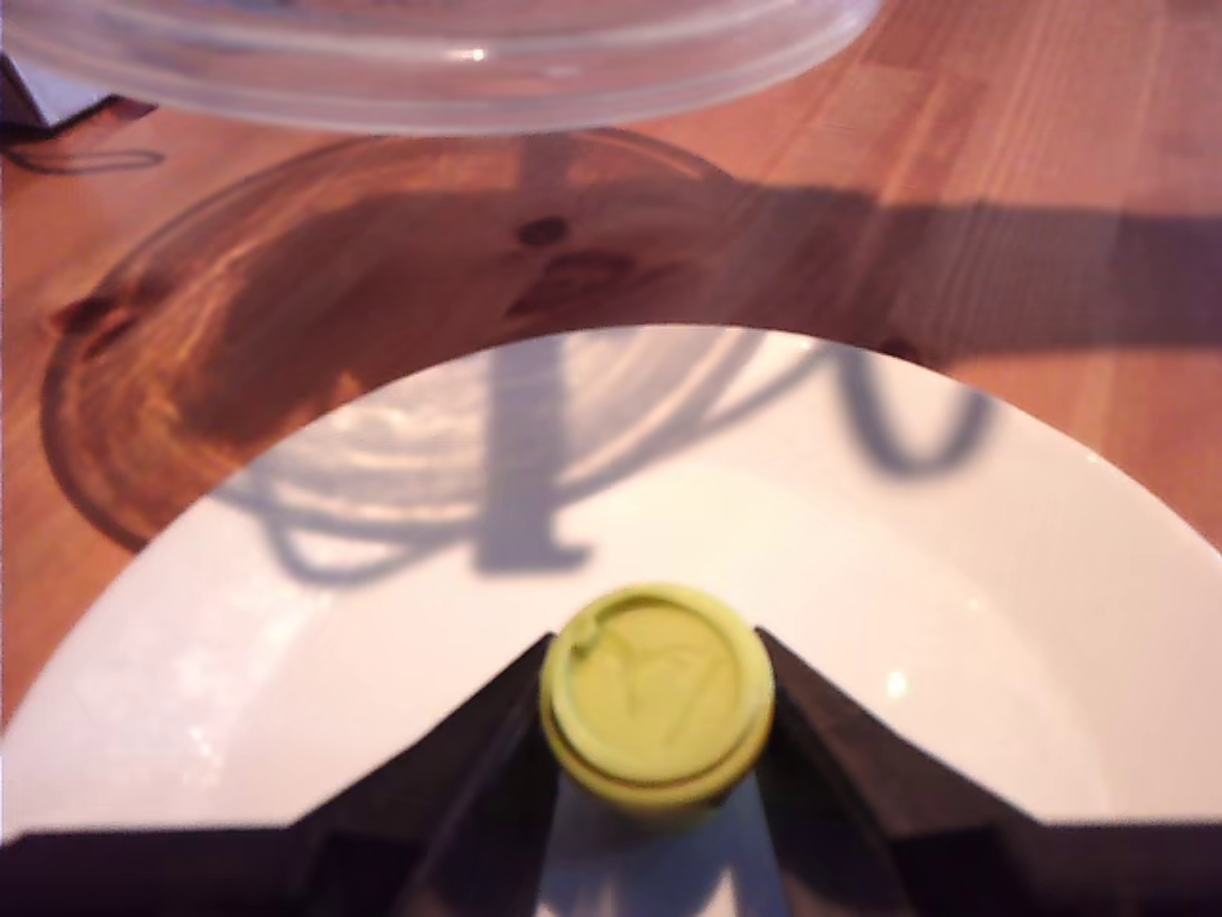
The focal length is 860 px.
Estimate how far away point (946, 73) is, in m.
0.31
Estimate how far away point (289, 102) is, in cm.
12.1
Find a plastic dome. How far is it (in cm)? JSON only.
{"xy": [438, 65], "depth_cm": 12.0}
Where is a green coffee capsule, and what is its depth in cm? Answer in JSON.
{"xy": [659, 698], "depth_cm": 10.8}
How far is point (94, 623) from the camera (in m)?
0.15
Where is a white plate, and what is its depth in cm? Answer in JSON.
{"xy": [1011, 574], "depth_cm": 15.4}
